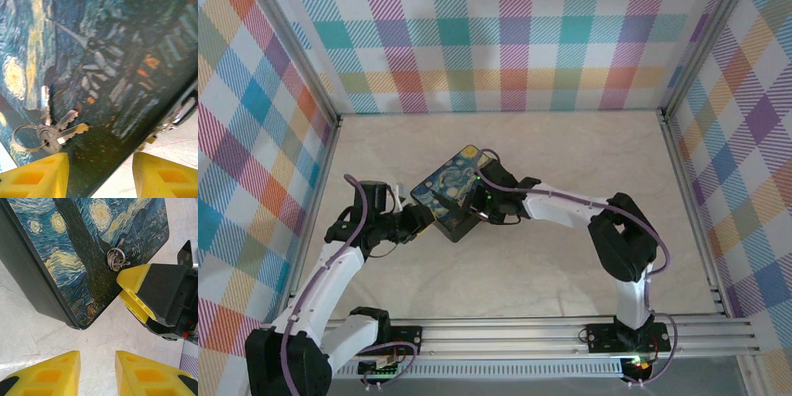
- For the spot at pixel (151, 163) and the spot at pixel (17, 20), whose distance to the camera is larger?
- The spot at pixel (17, 20)
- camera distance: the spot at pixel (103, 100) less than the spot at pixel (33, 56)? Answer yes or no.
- Yes
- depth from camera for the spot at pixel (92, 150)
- Approx. 0.081 m
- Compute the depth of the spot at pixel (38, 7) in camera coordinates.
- Approx. 0.081 m
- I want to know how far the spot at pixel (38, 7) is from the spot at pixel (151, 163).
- Approx. 0.094 m
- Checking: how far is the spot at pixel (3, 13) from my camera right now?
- Approx. 0.102 m
